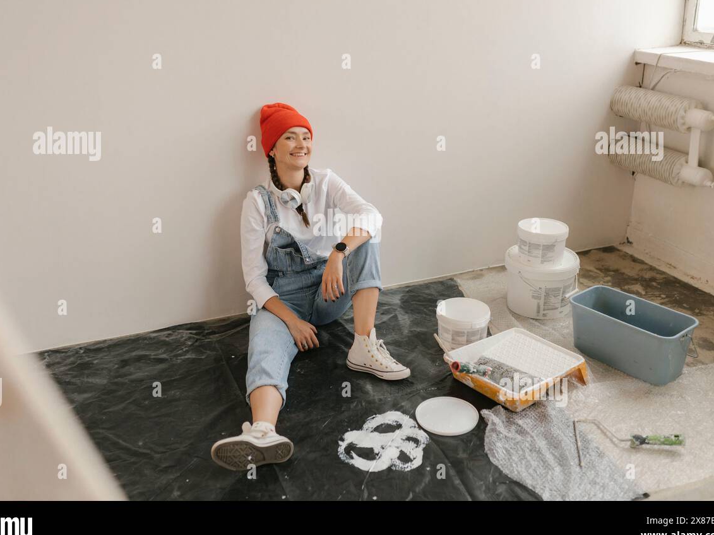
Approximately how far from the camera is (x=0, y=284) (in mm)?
2062

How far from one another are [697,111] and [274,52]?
4.95 feet

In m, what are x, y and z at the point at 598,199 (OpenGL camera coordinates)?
(1.03, 0.29, -2.78)

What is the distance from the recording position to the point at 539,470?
62.7 inches

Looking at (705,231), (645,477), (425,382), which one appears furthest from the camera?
(705,231)

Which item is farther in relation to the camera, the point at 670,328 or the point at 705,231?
the point at 705,231

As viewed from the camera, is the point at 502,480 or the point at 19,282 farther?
the point at 19,282

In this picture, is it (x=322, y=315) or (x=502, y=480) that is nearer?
(x=502, y=480)

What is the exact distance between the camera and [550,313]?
7.53 ft

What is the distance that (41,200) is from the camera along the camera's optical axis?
6.67 ft

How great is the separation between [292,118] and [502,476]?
4.00 feet

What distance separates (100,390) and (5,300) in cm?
46

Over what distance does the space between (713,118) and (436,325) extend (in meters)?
1.22

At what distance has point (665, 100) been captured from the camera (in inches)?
95.5

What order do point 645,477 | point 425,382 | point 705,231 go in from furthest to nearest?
point 705,231, point 425,382, point 645,477

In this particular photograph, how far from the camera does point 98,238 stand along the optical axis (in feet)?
7.00

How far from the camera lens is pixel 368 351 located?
1984 mm

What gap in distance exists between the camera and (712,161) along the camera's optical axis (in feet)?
7.90

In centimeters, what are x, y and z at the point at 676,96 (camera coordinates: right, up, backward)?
(120, 64, -244)

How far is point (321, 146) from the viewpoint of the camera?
89.8 inches

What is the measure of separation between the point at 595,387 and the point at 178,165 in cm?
147

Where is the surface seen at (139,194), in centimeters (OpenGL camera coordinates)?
(-72, 24, -213)

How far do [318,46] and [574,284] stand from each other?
4.03ft
